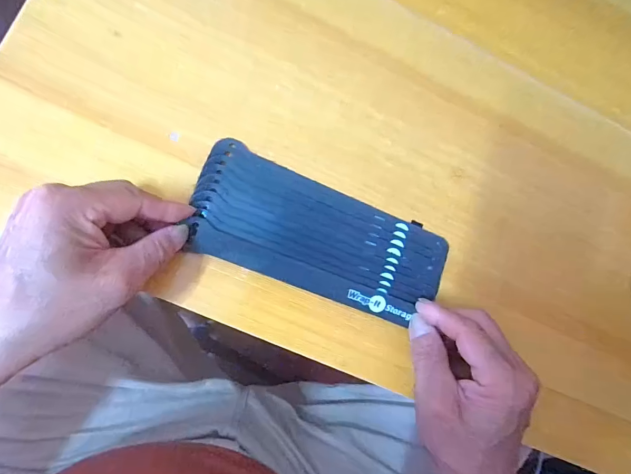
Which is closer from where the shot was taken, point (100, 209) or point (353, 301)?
point (100, 209)

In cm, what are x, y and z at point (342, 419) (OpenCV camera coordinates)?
(3.0, 19.8, 39.6)

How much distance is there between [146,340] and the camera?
35.7cm

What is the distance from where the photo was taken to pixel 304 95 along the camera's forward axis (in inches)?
11.39

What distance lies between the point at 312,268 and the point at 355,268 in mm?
32

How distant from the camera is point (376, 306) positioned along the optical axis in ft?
0.92

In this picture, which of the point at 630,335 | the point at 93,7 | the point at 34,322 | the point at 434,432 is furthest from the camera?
the point at 630,335

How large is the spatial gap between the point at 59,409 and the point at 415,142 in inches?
14.49

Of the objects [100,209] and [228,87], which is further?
[228,87]

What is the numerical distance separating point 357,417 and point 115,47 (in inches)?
16.12

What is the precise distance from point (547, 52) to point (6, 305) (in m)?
0.45

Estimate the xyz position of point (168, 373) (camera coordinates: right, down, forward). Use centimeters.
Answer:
(-14.6, 13.6, 36.3)

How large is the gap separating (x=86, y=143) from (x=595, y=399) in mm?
520

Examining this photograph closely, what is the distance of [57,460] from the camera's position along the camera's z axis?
29.7cm

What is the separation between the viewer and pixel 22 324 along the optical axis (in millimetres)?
180

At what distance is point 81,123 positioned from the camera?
0.866ft

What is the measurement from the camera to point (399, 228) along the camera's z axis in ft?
0.96

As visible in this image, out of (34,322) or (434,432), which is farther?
(434,432)

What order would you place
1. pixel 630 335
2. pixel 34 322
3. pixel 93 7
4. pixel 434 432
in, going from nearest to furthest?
pixel 34 322 < pixel 434 432 < pixel 93 7 < pixel 630 335

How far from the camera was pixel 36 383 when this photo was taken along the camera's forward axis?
296 mm

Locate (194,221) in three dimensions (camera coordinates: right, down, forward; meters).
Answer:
(-0.087, -0.011, 0.261)

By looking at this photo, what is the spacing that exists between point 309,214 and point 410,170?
0.09 metres

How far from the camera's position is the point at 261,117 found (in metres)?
0.28
